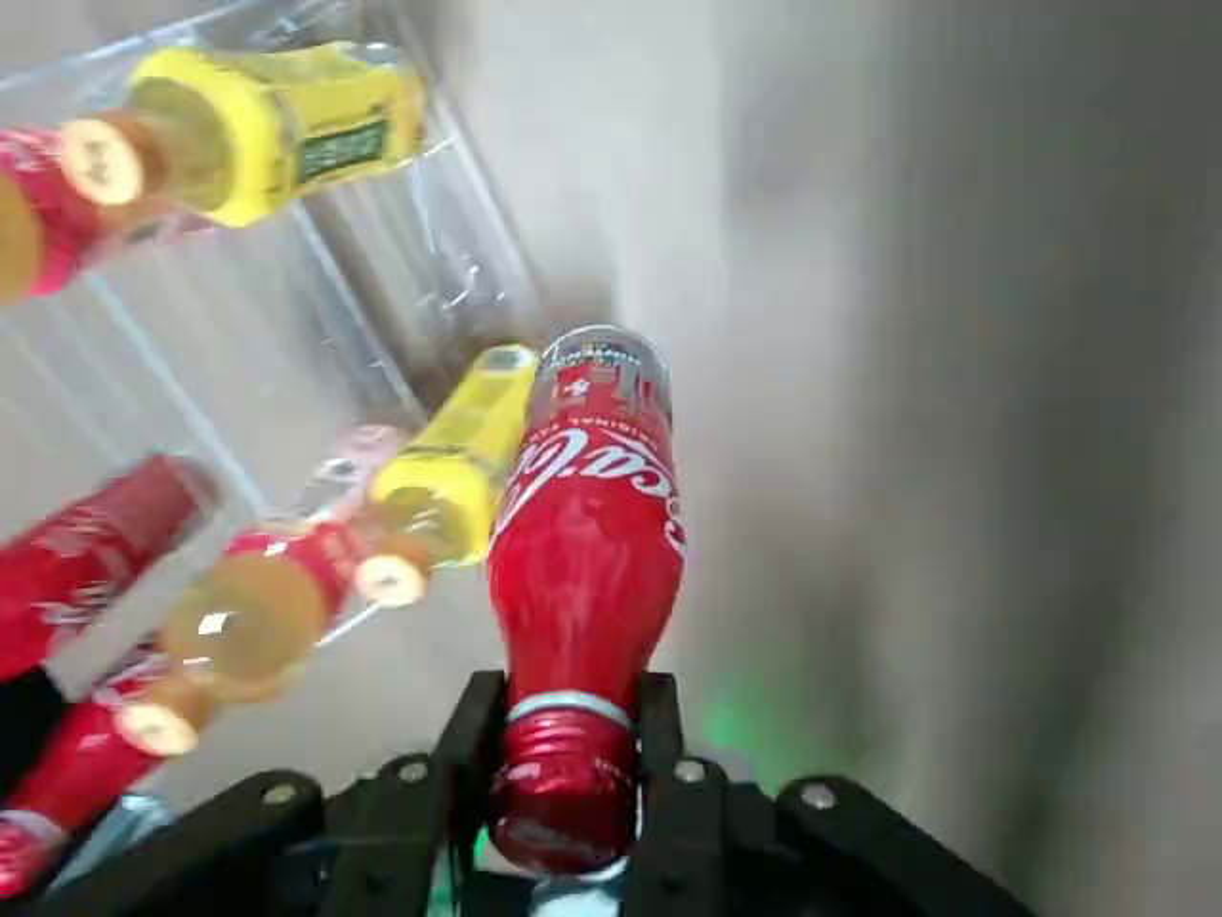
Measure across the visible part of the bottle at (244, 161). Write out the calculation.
True span ≈ 7.1 cm
Opposite edges: (241, 53), (247, 221)
Span in the image = sqrt((247 - 241)^2 + (221 - 53)^2) = 168 px
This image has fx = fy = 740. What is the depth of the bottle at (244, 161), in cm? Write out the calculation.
Depth = focal length * true span / span in the image = 740 * 7.1 / 168 = 31.3 cm
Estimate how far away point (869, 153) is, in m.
0.405
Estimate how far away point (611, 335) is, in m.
0.269
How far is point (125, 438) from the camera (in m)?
0.625
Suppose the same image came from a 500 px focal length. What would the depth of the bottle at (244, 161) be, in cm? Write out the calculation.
Depth = focal length * true span / span in the image = 500 * 7.1 / 168 = 21.1 cm
